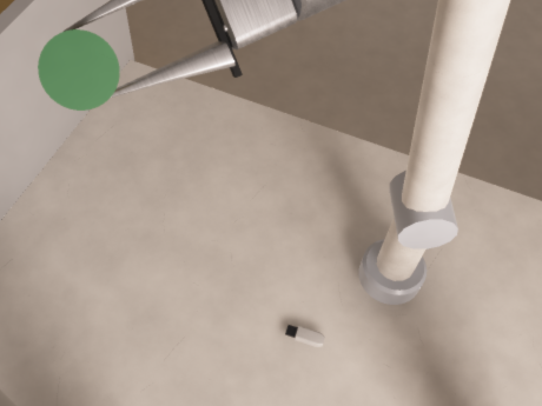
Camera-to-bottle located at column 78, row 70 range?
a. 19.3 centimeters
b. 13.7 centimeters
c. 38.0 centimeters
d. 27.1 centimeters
c.
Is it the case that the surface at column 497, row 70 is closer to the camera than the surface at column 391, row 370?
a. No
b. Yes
a.
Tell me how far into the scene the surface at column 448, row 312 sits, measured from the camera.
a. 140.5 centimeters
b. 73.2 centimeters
b.
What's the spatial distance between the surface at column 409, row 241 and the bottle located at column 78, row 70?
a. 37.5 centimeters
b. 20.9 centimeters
a.
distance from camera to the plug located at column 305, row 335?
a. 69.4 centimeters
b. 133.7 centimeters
a.
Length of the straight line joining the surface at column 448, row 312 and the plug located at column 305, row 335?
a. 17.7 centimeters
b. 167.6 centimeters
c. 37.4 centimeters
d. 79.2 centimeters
a.
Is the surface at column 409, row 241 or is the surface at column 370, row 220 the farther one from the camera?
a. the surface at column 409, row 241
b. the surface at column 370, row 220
b.
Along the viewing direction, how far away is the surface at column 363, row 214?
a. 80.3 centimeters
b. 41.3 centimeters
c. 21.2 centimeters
a.
